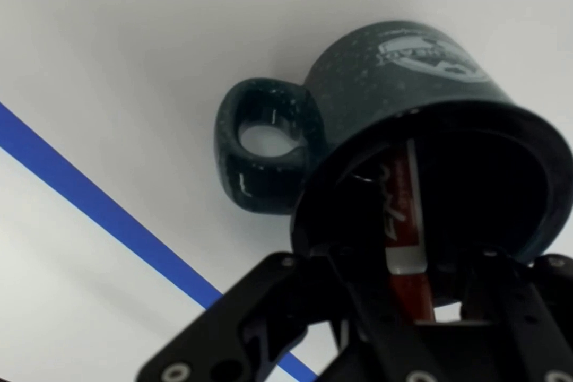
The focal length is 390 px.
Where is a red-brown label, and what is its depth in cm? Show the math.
Position in the image: (400, 228)
Endpoints: (383, 197), (412, 194)
Span in pixels = √((412 - 383)² + (197 - 194)²) = 29 px
Physical span ≈ 1.2 cm
Depth = focal length · physical span / span in pixels = 390 · 1.2 / 29 = 16.1 cm
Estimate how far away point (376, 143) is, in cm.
11.6
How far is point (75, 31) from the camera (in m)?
0.176
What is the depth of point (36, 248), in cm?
26.7
